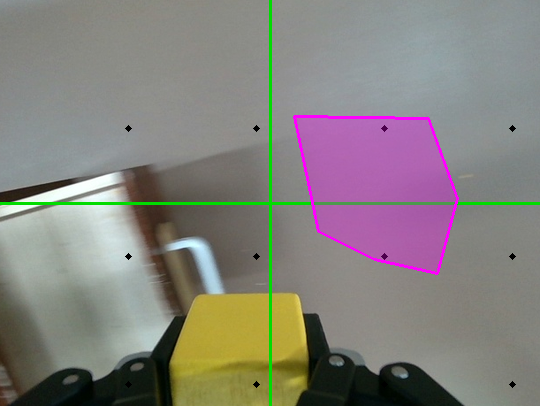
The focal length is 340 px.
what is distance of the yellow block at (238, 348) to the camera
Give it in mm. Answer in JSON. {"value_mm": 123}
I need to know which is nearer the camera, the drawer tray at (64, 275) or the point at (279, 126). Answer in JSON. {"value": "drawer tray at (64, 275)"}
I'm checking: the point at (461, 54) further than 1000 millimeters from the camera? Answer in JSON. {"value": false}
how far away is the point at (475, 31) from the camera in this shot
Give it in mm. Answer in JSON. {"value_mm": 428}
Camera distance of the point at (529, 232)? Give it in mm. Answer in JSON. {"value_mm": 474}
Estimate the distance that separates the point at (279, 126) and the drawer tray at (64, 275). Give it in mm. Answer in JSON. {"value_mm": 307}
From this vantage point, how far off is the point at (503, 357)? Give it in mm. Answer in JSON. {"value_mm": 511}
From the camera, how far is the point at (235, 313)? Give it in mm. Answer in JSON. {"value_mm": 143}
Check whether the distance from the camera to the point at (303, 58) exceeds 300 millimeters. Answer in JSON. {"value": true}
